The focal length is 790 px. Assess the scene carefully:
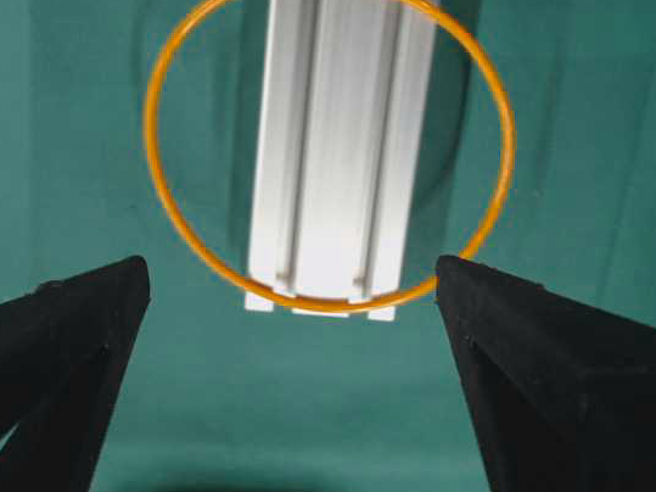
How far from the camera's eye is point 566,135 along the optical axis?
1.068 feet

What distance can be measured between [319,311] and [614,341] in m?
0.23

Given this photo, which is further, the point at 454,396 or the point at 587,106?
the point at 454,396

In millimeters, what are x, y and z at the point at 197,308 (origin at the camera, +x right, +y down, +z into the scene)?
(-57, 28, 345)

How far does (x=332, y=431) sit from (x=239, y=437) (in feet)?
0.15

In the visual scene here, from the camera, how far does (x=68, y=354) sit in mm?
113

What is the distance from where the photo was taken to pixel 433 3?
0.28 m

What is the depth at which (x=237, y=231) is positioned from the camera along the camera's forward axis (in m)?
0.33

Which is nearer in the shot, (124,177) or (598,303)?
(124,177)

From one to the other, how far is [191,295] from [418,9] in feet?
0.50

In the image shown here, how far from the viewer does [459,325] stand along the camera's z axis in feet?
0.47

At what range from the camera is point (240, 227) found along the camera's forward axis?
33.2 cm

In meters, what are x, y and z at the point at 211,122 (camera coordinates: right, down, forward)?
(-0.046, -0.049, 0.311)

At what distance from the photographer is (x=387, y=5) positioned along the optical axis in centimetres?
27.6

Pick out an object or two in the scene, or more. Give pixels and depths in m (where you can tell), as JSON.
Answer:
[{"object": "long ridged aluminium rail", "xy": [338, 118], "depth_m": 0.288}, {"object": "thin orange-yellow rubber band", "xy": [157, 82]}]

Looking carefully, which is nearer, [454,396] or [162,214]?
[162,214]

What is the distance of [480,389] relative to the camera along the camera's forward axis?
0.451 ft

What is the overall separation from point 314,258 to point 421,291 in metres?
0.05
